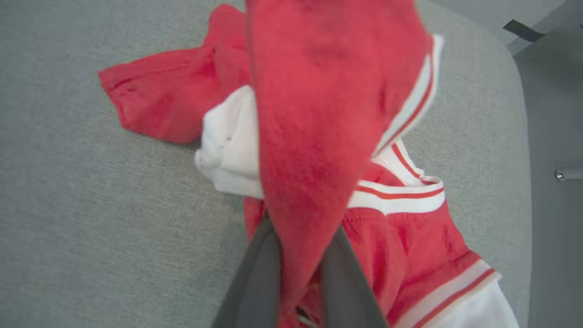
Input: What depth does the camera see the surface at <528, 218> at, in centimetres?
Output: 20.6 centimetres
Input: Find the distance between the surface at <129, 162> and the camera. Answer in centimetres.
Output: 15.7 centimetres
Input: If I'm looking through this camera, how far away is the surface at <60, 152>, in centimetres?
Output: 15.2 centimetres
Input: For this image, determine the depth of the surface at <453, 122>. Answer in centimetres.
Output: 20.9 centimetres
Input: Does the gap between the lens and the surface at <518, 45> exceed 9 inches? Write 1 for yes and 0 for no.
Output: 1
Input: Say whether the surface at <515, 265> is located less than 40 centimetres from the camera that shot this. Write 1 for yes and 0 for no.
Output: 1
